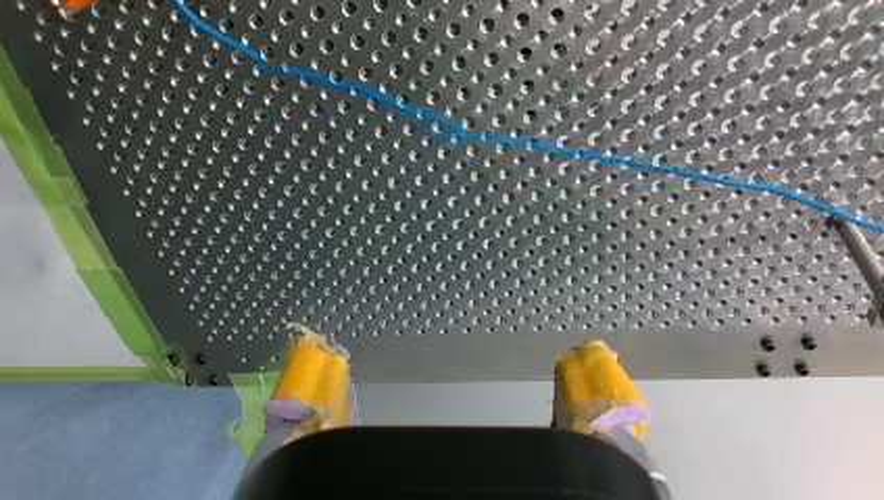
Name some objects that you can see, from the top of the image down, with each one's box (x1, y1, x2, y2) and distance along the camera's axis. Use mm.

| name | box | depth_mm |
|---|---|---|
| green tape | [0, 46, 186, 385] | 461 |
| green tape | [227, 373, 279, 456] | 624 |

